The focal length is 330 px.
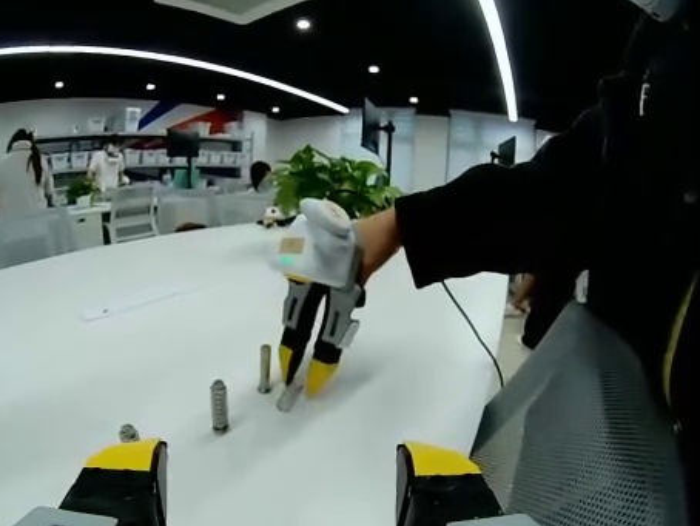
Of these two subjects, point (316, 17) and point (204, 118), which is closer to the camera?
point (316, 17)

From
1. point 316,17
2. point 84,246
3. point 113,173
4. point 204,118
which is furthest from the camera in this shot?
point 204,118

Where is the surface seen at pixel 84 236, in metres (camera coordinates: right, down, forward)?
(-2.203, -0.288, 2.078)

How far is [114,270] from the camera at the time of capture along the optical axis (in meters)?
0.68

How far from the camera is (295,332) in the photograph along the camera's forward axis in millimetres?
346

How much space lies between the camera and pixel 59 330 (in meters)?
0.36

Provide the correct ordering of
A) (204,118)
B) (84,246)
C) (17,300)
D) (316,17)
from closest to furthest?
(17,300) < (84,246) < (316,17) < (204,118)

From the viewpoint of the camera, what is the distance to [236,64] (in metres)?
4.06

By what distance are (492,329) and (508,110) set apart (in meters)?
5.12

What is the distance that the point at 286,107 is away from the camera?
21.124 feet

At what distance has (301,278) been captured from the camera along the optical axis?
0.930ft

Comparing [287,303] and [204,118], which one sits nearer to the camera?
[287,303]

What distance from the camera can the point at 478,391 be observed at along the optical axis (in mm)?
388

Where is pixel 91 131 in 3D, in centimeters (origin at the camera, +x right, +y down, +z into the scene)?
(-390.9, -225.4, 366.7)

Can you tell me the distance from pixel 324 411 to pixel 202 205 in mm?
2722

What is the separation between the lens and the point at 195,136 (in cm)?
372.8

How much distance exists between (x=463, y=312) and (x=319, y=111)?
6528 millimetres

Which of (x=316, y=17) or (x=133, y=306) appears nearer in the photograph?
(x=133, y=306)

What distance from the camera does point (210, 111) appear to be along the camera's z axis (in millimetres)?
5661

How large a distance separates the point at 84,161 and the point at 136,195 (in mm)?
2557

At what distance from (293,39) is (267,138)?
11.673 feet

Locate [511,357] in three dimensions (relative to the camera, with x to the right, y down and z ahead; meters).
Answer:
(1.220, 0.647, 2.141)

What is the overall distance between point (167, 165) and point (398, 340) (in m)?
5.62
